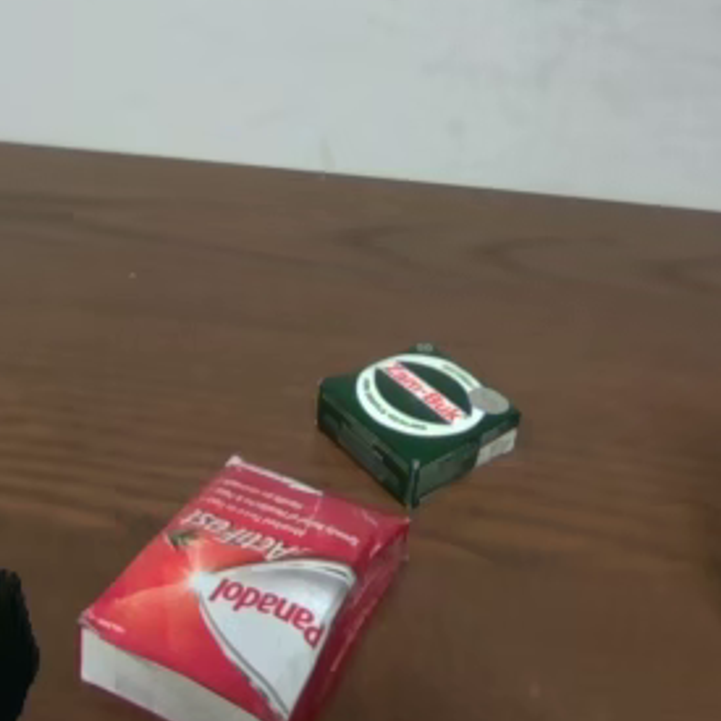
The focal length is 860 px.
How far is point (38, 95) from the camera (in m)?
0.60
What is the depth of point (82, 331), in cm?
42.7
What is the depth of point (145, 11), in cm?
56.5
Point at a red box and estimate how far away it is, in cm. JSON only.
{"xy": [226, 622], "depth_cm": 24.6}
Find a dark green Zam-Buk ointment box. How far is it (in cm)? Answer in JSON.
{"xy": [418, 420], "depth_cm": 34.7}
